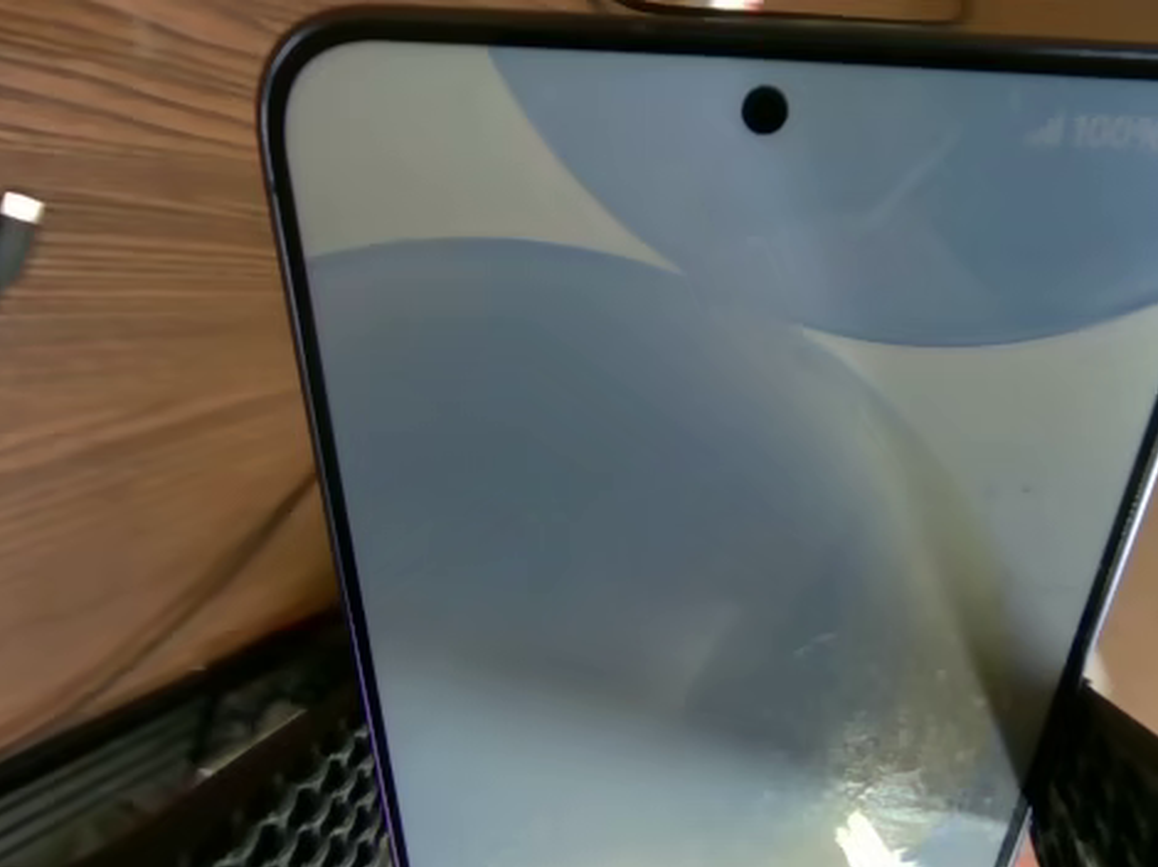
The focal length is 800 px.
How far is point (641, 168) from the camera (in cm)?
6.0
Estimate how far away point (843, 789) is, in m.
0.089
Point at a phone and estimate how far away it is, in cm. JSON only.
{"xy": [752, 286], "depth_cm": 6.4}
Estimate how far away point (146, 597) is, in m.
0.402
